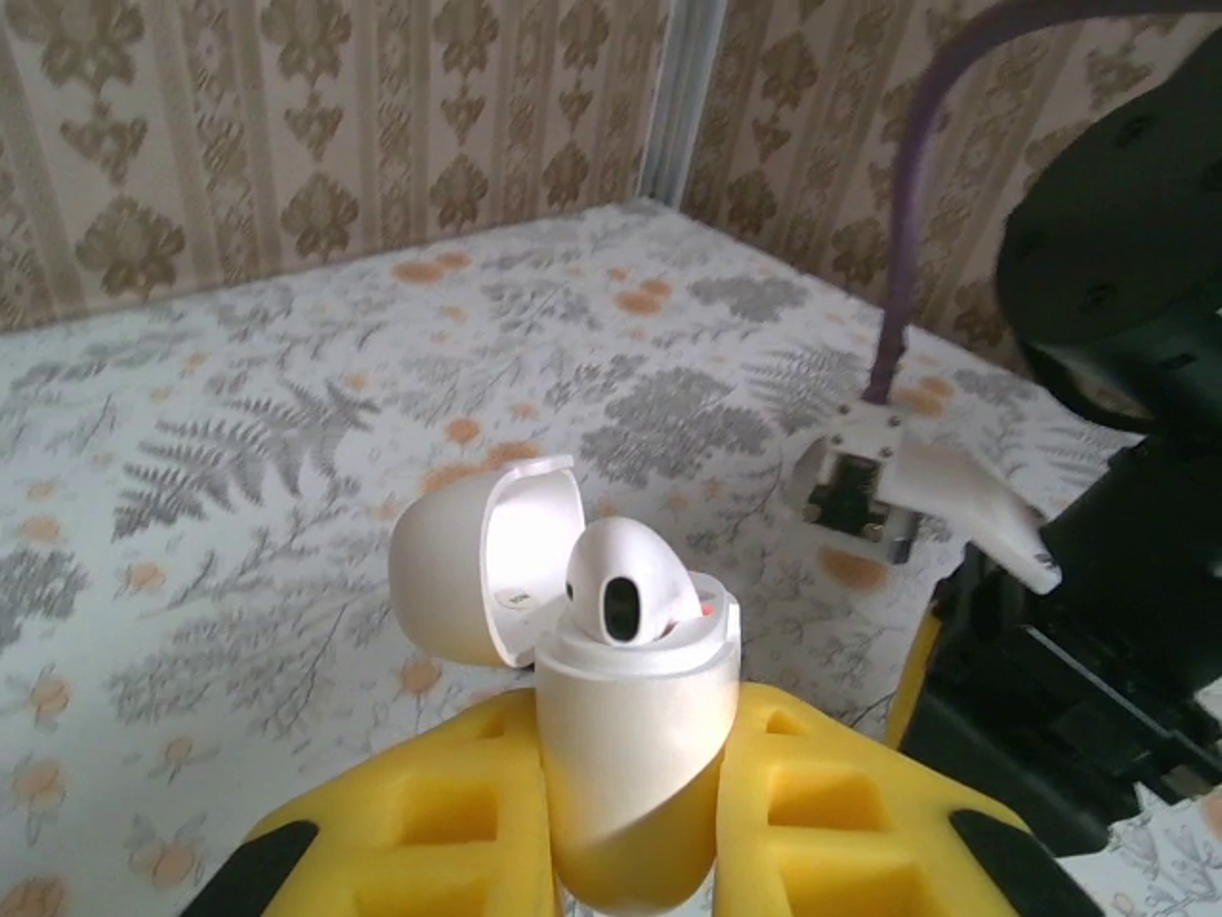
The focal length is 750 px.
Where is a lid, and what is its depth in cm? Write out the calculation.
Pixel: (482, 549)
Edges: (486, 474), (486, 663)
Apparent span = 663 − 474 = 189 px
Physical span ≈ 1.9 cm
Depth = focal length × physical span / apparent span = 750 × 1.9 / 189 = 7.5 cm
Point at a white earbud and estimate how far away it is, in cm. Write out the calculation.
Pixel: (631, 583)
Edges: (594, 524), (653, 638)
Apparent span = √((653 − 594)² + (638 − 524)²) = 128 px
Physical span ≈ 1.2 cm
Depth = focal length × physical span / apparent span = 750 × 1.2 / 128 = 7.0 cm
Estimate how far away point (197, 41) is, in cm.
47.5
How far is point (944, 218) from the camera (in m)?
0.704
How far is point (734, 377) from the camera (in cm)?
55.9
